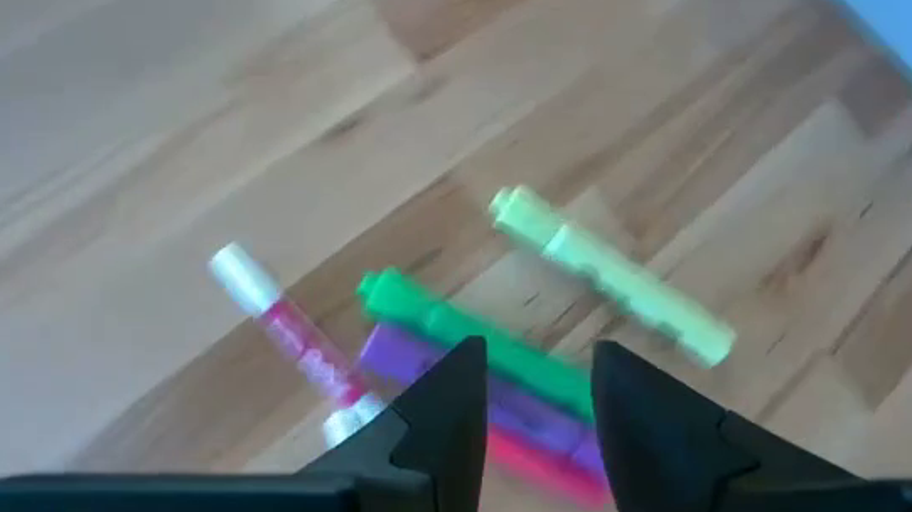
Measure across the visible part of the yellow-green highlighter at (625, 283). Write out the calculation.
Real span ≈ 12.3 cm
Endpoints: (496, 197), (729, 352)
Apparent span = √((729 - 496)² + (352 - 197)²) = 280 px
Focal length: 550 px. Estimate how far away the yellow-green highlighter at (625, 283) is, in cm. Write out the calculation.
Depth = focal length · real span / apparent span = 550 · 12.3 / 280 = 24.2 cm
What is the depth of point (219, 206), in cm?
21.3
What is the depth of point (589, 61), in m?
0.258
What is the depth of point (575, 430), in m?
0.220
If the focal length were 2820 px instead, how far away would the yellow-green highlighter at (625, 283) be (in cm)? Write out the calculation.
Depth = focal length · real span / apparent span = 2820 · 12.3 / 280 = 123.9 cm
